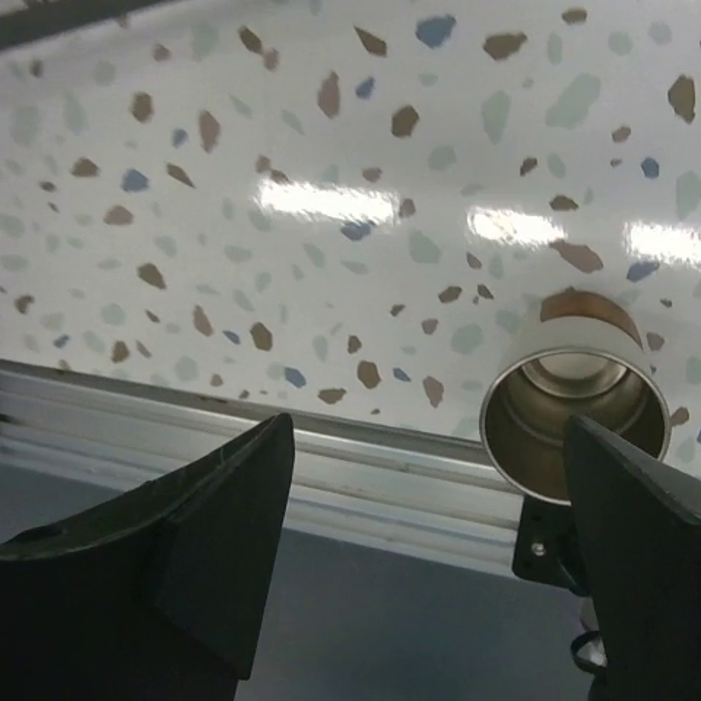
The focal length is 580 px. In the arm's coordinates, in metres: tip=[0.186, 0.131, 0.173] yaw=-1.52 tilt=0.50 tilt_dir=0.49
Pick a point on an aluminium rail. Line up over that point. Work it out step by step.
Aluminium rail: at (362, 476)
Going straight down, the gripper lands at: (503, 260)
Offset right in the image: about -0.086 m
Offset up in the image: about -0.152 m
Image right, in the arm's axes = (cos(yaw), sin(yaw)) = (cos(-1.52), sin(-1.52)) = (0.051, -0.999)
Image up, in the arm's axes = (-sin(yaw), cos(yaw)) = (0.999, 0.051)
Move = offset right * image right + offset up * image up = -0.086 * (0.051, -0.999) + (-0.152) * (0.999, 0.051) = (-0.156, 0.078) m
Goal = tip + move = (0.186, 0.131) + (-0.156, 0.078) = (0.030, 0.209) m
Length of the move = sqrt((-0.156)^2 + 0.078^2) = 0.174 m
Lined up before moving (within 0.02 m)? 0.174 >= 0.02, so no
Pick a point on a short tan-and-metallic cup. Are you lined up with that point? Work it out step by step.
Short tan-and-metallic cup: at (538, 424)
Going straight down, the gripper lands at: (503, 260)
Offset right in the image: about 0.025 m
Offset up in the image: about -0.075 m
Image right, in the arm's axes = (cos(yaw), sin(yaw)) = (cos(-1.52), sin(-1.52)) = (0.051, -0.999)
Image up, in the arm's axes = (-sin(yaw), cos(yaw)) = (0.999, 0.051)
Move = offset right * image right + offset up * image up = 0.025 * (0.051, -0.999) + (-0.075) * (0.999, 0.051) = (-0.074, -0.029) m
Goal = tip + move = (0.186, 0.131) + (-0.074, -0.029) = (0.112, 0.102) m
Length of the move = sqrt((-0.074)^2 + (-0.029)^2) = 0.079 m
Lined up (within 0.02 m)? 0.079 >= 0.02, so no
